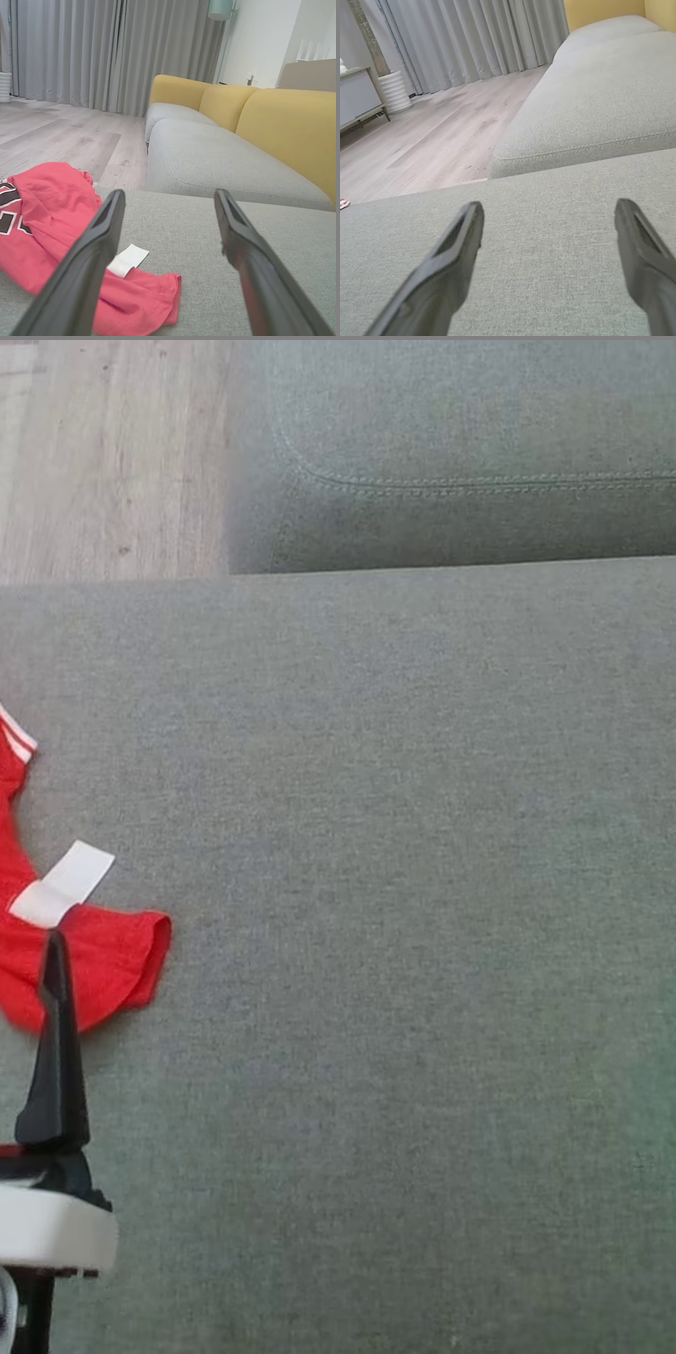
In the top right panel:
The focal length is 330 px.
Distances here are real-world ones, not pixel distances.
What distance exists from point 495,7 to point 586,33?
1805 millimetres

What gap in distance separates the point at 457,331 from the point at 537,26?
3.621 m

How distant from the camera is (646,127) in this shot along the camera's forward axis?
54.0 centimetres

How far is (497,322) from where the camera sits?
21.7 centimetres

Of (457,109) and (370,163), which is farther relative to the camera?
(457,109)

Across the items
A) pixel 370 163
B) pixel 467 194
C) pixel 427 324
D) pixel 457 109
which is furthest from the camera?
pixel 457 109

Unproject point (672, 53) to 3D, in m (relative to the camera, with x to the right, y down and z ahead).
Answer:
(0.451, -0.314, 0.871)

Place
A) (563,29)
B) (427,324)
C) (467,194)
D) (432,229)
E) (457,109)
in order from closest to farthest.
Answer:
(427,324) < (432,229) < (467,194) < (457,109) < (563,29)

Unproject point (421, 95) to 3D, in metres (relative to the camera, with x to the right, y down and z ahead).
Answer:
(-0.991, -0.833, 4.014)

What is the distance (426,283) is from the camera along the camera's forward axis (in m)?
0.077

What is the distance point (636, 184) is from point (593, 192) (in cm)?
4.3

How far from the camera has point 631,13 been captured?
2.405m

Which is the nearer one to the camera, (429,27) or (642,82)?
(642,82)

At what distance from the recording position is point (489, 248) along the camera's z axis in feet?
0.963

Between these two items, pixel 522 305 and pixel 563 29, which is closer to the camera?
pixel 522 305

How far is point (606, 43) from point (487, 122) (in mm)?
1024

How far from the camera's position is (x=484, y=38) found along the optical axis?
3656 millimetres

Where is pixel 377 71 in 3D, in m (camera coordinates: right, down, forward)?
(-1.225, -0.908, 3.318)

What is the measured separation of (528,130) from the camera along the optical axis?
66.3cm

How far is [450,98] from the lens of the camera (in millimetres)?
3329

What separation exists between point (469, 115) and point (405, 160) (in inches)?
26.34

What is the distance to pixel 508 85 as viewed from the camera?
3077mm

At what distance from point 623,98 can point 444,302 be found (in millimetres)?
628
